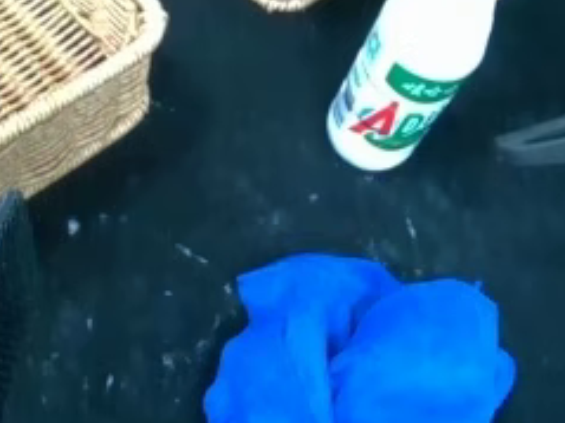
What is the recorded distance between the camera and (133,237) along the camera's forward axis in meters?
0.375

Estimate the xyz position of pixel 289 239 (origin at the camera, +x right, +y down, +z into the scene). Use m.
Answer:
(0.003, 0.015, 0.396)

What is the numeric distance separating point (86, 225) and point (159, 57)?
0.367 ft

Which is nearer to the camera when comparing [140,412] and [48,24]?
[140,412]

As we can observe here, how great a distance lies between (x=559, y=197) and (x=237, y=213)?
0.193 metres

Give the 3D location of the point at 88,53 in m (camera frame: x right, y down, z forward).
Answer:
(-0.104, -0.084, 0.406)

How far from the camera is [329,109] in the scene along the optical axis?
17.28 inches

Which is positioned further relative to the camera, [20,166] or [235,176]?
[235,176]

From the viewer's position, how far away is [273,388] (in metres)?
0.309

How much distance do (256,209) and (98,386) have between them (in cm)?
12.2

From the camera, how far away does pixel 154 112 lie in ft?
1.350

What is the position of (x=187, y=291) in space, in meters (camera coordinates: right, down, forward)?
(-0.046, 0.039, 0.369)

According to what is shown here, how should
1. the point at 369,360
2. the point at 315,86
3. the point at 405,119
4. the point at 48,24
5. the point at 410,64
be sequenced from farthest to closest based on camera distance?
the point at 315,86
the point at 48,24
the point at 405,119
the point at 410,64
the point at 369,360

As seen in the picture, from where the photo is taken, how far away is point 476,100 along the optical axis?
0.469 metres

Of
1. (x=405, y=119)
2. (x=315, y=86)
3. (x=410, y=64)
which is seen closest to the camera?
(x=410, y=64)

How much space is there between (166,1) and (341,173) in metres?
0.145

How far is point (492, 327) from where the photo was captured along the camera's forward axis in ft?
1.125

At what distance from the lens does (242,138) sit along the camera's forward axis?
41.7 centimetres

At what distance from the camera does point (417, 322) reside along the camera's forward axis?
335 mm

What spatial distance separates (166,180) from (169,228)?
2.7 centimetres

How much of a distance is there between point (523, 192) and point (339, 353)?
174 mm

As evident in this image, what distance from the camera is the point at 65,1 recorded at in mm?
407
